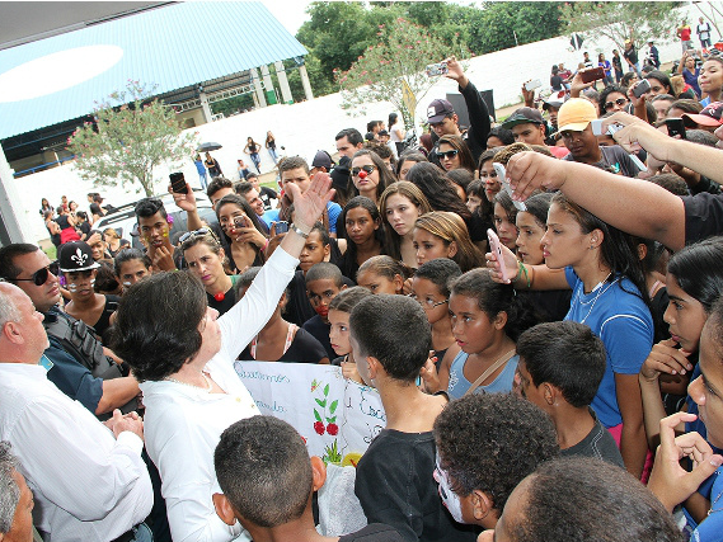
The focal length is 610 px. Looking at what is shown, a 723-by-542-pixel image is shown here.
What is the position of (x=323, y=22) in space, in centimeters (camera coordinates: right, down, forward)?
(-324, -2119, 5185)

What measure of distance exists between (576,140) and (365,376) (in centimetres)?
329

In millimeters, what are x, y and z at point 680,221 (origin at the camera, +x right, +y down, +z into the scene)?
(1234, -192, 2344)

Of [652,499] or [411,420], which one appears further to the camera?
[411,420]

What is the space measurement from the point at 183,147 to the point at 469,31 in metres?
33.1

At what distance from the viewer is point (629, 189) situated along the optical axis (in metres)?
2.21

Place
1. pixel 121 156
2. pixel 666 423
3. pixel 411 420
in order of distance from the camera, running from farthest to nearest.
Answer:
pixel 121 156 → pixel 411 420 → pixel 666 423

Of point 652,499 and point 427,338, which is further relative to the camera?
point 427,338

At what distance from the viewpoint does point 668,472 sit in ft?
5.71

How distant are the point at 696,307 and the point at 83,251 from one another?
4.72 metres

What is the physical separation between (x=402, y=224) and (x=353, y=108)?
23.9m

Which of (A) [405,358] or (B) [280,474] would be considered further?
(A) [405,358]

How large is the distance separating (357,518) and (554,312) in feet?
6.02

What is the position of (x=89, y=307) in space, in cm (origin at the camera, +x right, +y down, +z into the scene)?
(-229, 31, 515)

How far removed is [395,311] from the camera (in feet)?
7.91

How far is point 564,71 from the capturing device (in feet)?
76.6

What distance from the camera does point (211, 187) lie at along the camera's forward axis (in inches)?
268

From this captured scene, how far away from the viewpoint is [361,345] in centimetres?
240

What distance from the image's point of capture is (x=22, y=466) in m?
2.41

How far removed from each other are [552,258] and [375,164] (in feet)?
10.8

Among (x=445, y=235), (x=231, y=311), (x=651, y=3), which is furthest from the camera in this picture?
(x=651, y=3)

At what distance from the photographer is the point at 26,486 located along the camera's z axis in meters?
2.04

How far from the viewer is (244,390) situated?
2.66 metres
